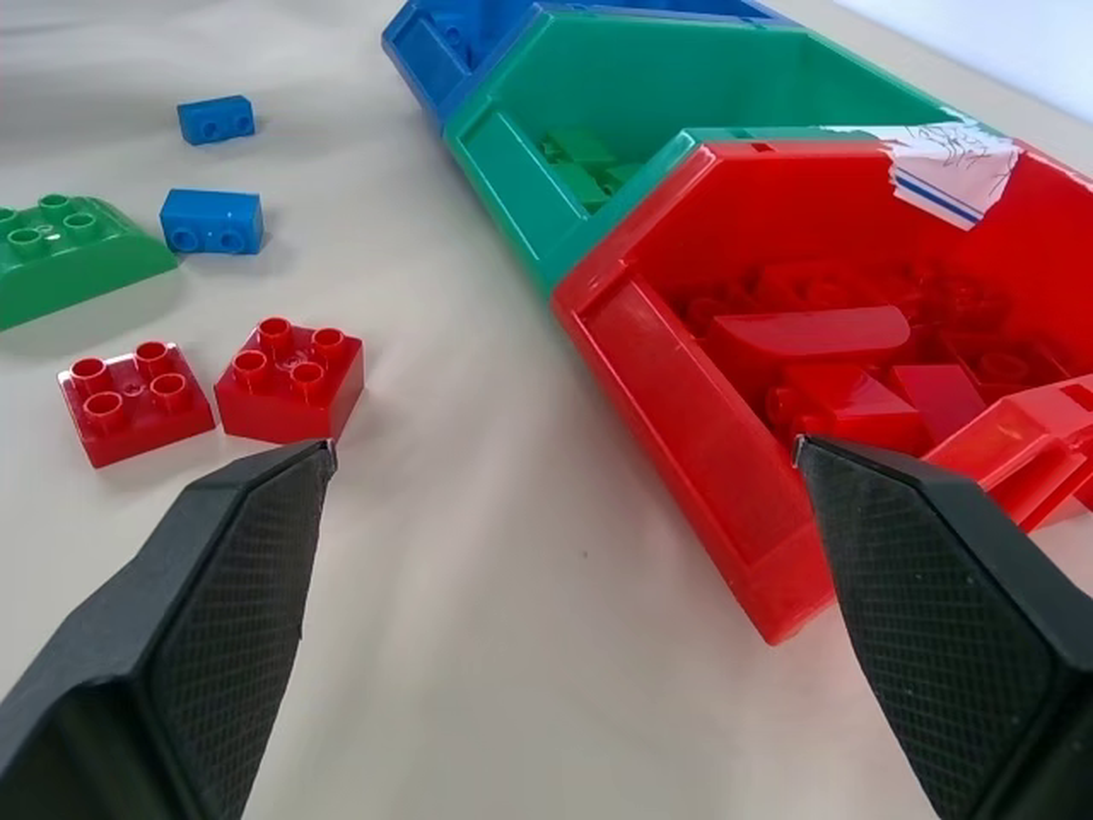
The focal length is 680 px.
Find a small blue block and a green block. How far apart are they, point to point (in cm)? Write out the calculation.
Small blue block: pixel (202, 221), depth ≈ 24.6 cm
Green block: pixel (70, 248), depth ≈ 21.7 cm
Difference across the image ≈ 3.3 cm
Depth difference = 24.6 − 21.7 = 2.9 cm
Distance = √(difference across the image² + depth difference²) = √(3.3² + 2.9²) = 4.4 cm
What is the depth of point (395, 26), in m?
0.350
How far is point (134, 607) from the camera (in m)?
0.059
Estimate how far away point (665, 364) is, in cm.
18.5
